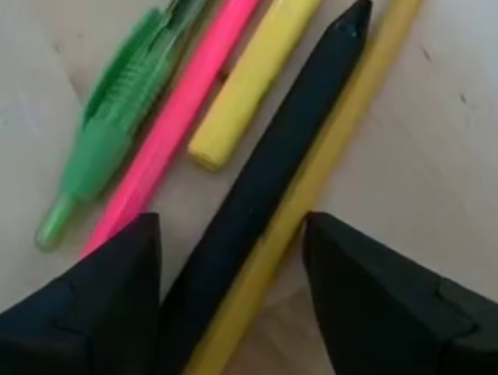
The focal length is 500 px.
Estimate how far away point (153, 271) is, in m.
0.093
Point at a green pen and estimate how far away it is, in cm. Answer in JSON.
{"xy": [143, 78], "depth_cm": 10.2}
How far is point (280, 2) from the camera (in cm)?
10.4
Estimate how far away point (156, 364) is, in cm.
9.2
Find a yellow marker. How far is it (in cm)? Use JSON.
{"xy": [289, 31], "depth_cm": 10.3}
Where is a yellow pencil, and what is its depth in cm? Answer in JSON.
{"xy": [373, 70], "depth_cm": 10.2}
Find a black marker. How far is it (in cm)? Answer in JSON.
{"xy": [289, 140], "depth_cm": 9.9}
